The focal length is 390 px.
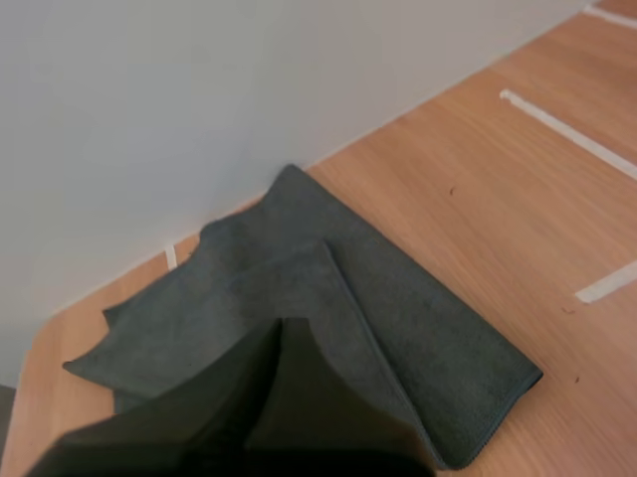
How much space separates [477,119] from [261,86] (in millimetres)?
244

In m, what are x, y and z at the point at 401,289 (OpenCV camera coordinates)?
(0.068, 0.047, 0.343)

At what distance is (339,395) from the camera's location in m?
0.073

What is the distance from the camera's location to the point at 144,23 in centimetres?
32.1

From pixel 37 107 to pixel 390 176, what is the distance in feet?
1.124

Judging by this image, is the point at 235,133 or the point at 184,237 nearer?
the point at 235,133

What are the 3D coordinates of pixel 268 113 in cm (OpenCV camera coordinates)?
(-6.2, -13.5, 42.3)

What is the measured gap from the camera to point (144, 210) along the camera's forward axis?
447 millimetres

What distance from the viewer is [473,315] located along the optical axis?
0.304 meters

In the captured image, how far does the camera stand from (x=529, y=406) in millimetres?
262

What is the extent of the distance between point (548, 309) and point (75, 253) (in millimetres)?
493

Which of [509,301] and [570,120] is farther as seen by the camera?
[570,120]

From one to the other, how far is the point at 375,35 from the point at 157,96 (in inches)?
9.08

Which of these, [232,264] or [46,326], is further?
[46,326]

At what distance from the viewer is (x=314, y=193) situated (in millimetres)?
442

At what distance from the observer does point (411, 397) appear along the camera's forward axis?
0.942 feet

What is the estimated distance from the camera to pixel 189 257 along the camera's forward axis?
0.466 meters
